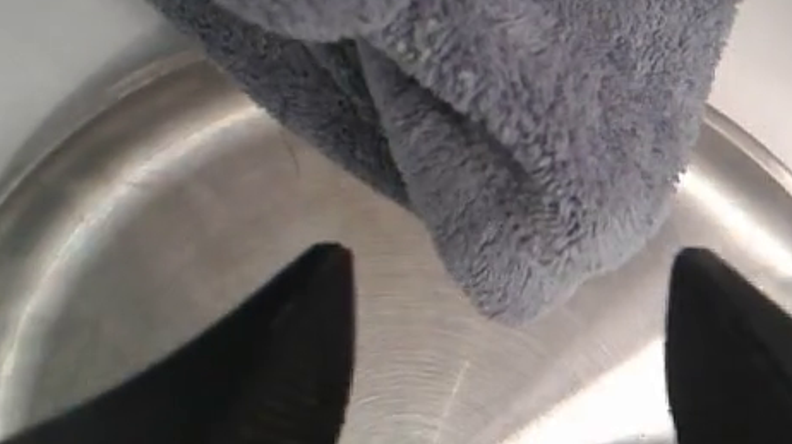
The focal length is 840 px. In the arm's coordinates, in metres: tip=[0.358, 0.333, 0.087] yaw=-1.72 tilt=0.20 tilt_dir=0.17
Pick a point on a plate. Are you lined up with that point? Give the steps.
Plate: at (108, 234)
Spot straight below the gripper: (518, 273)
Error right in the image ≈ -0.107 m
Error up in the image ≈ -0.015 m, ignoring height (the point only appears above the landing spot because of the viewpoint)
Image right, in the arm's axes = (cos(yaw), sin(yaw)) = (cos(-1.72), sin(-1.72)) = (-0.149, -0.989)
Image up, in the arm's axes = (-sin(yaw), cos(yaw)) = (0.989, -0.149)
Move = error right × image right + error up × image up = -0.107 × (-0.149, -0.989) + (-0.015) × (0.989, -0.149) = (0.001, 0.108) m
Target = tip + move = (0.358, 0.333) + (0.001, 0.108) = (0.359, 0.441) m
Distance to move = √(0.001² + 0.108²) = 0.108 m
Lined up (within 0.02 m)? 0.108 ≥ 0.02, so no
